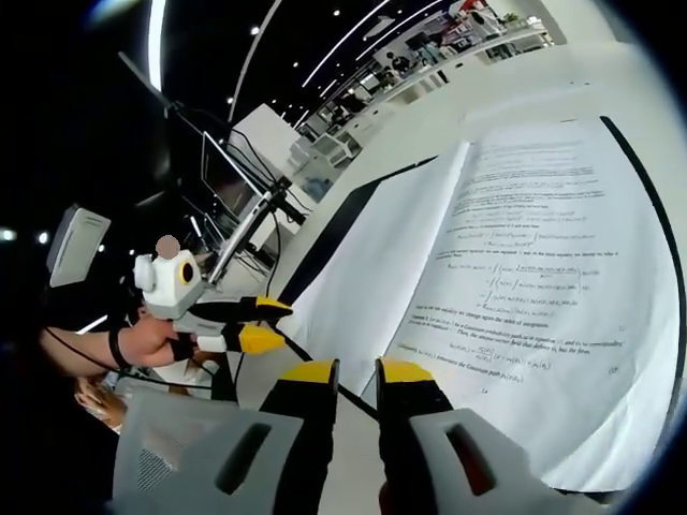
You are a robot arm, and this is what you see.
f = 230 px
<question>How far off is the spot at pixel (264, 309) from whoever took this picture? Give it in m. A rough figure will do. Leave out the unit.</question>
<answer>0.26</answer>
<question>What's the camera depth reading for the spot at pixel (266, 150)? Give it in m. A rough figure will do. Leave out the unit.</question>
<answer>3.83</answer>
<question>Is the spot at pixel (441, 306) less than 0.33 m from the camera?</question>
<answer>Yes.</answer>
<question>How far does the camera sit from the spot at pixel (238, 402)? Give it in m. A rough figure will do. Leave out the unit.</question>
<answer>0.26</answer>
